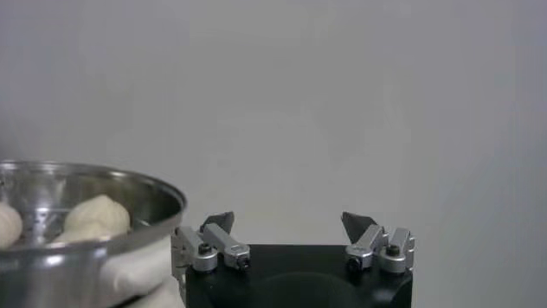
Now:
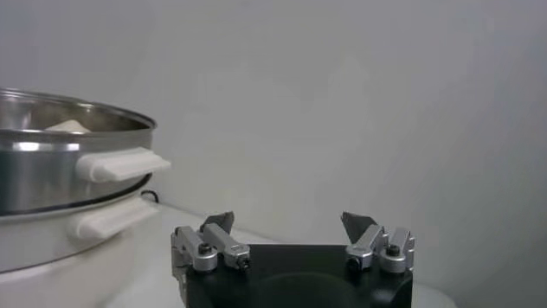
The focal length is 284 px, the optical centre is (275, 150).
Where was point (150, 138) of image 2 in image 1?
[180, 222]
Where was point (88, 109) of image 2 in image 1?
[119, 178]
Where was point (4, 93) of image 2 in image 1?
[42, 166]
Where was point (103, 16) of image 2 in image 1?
[138, 77]
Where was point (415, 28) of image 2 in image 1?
[461, 83]
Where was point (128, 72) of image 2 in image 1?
[160, 130]
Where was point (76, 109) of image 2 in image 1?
[108, 177]
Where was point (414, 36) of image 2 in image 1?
[461, 92]
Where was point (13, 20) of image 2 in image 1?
[60, 83]
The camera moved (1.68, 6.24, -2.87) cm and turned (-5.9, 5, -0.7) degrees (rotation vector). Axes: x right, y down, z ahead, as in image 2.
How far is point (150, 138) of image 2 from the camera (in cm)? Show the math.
Match in image 1: (180, 222)
Lens distortion: small
With the camera's turn undone = (180, 222) rotated by (5.9, -5, 0.7) degrees = (153, 192)
Disparity in y = 192 − 138 = 54 px
Pixels from centre = 192 − 150 = 42 px
Depth = (focal length × move down − pixels from centre × move ahead) ÷ disparity = (284 × 6.24 − 42 × (-2.87)) ÷ 54 = (1772.16 − (-120.54)) ÷ 54 = 1892.7 ÷ 54 = 35.1 cm
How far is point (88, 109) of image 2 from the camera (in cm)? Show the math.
Match in image 1: (119, 178)
Lens distortion: small
With the camera's turn undone = (119, 178) rotated by (5.9, -5, 0.7) degrees = (86, 147)
Disparity in y = 147 − 109 = 38 px
Pixels from centre = 147 − 150 = -3 px
Depth = (focal length × move down − pixels from centre × move ahead) ÷ disparity = (284 × 6.24 − (-3) × (-2.87)) ÷ 38 = (1772.16 − 8.61) ÷ 38 = 1763.55 ÷ 38 = 46.4 cm
